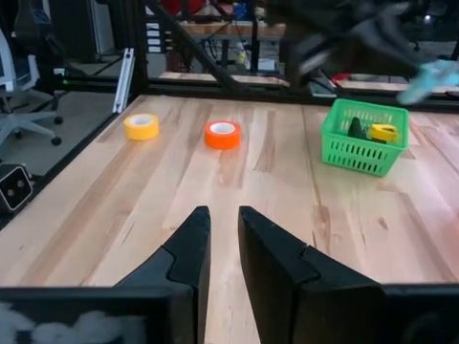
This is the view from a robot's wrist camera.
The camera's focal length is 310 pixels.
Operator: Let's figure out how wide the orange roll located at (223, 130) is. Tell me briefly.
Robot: Approximately 0.059 m.
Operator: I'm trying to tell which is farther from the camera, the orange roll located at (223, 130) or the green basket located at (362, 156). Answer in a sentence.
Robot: The orange roll is farther.
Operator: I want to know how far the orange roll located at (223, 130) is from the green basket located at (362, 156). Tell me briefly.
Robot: Approximately 0.224 m.
